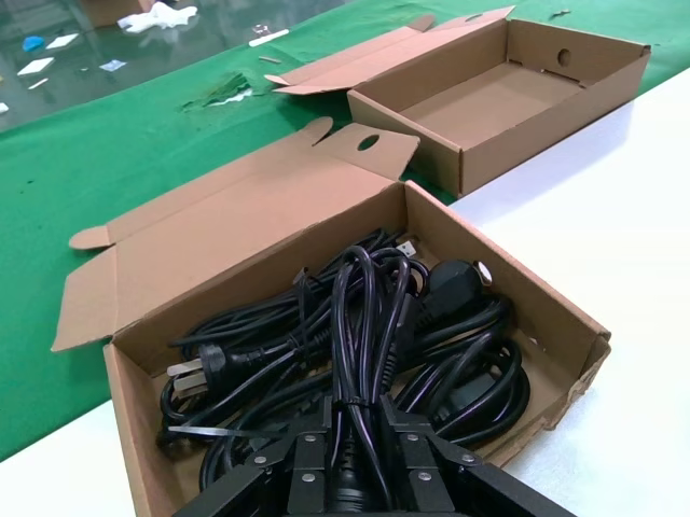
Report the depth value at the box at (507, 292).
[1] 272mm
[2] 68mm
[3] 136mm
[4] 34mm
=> [1] 272mm
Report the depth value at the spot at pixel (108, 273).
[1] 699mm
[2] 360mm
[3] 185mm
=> [2] 360mm
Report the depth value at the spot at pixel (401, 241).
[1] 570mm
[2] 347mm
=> [2] 347mm
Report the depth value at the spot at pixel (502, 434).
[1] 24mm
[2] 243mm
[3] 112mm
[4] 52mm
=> [2] 243mm
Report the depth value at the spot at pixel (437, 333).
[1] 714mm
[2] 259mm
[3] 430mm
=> [2] 259mm
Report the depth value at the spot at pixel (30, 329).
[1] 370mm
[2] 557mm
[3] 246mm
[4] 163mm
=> [1] 370mm
